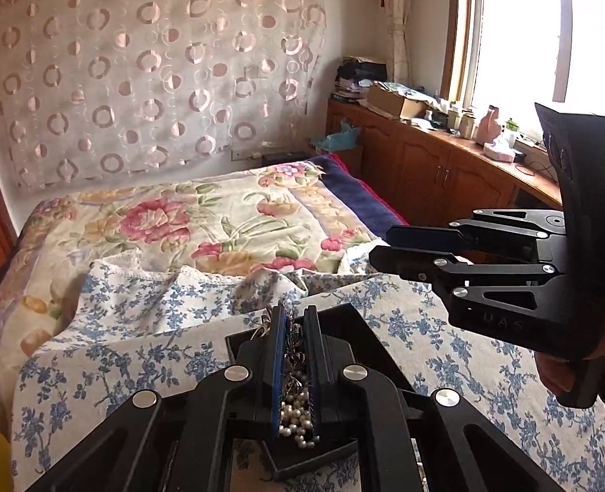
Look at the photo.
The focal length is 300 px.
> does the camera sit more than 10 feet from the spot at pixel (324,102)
nope
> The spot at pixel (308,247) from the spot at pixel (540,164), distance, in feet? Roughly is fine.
4 feet
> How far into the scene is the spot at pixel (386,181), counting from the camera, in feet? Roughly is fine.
6 feet
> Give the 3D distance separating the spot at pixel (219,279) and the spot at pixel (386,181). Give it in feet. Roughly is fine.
5 feet
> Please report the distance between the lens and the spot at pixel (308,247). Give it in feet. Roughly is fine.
3 feet
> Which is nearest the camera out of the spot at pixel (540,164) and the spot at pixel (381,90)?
the spot at pixel (540,164)
